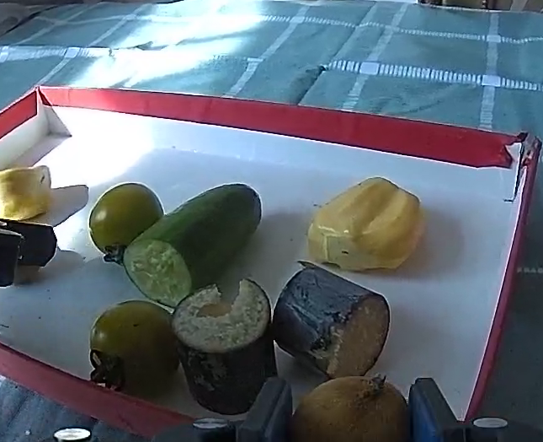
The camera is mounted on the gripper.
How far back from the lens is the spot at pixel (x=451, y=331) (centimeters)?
23.9 cm
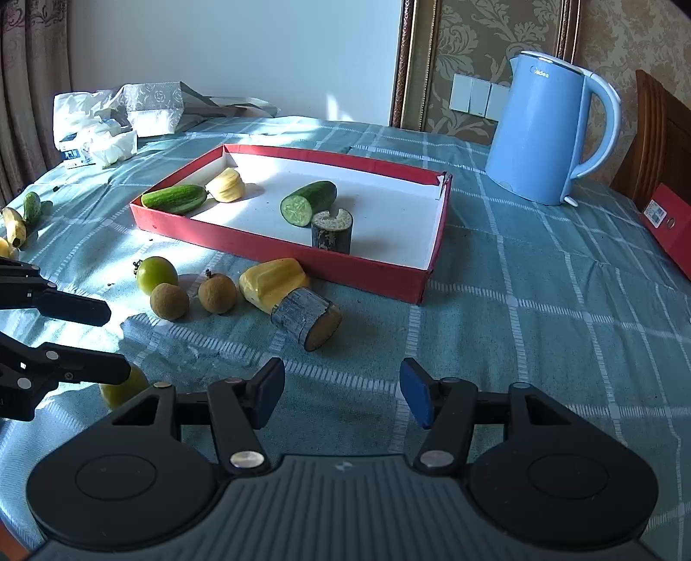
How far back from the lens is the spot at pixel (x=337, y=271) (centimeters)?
25.0 cm
